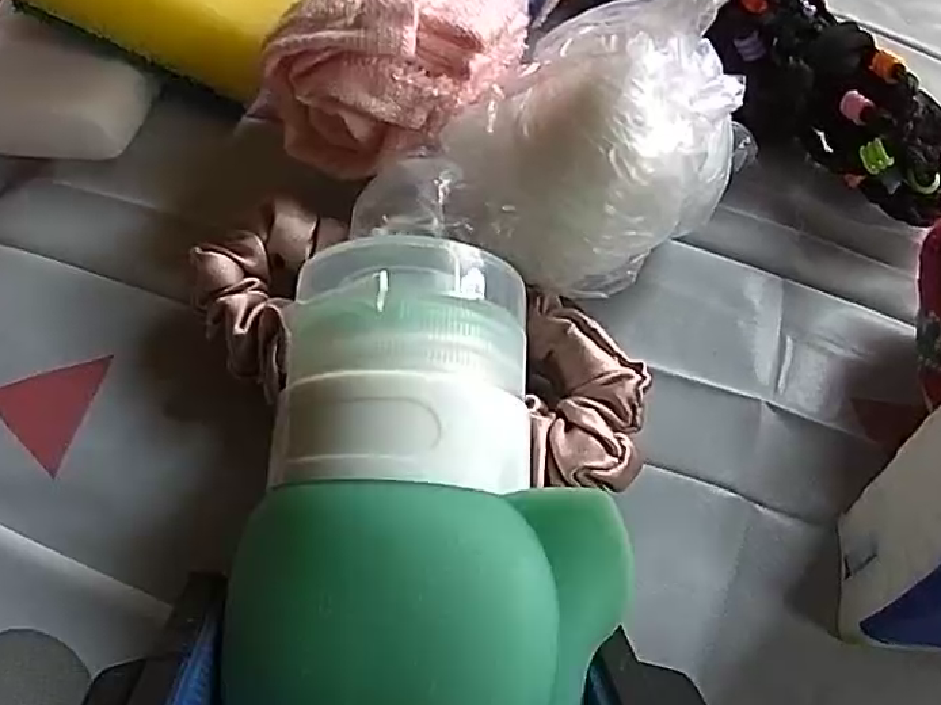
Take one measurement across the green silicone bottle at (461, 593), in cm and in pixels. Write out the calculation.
Actual size ≈ 4.9 cm
Opposite edges: (237, 555), (618, 621)
Apparent size = √((618 - 237)² + (621 - 555)²) = 387 px
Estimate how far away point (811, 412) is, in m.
0.148
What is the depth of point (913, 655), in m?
0.122
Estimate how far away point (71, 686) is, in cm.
12.6
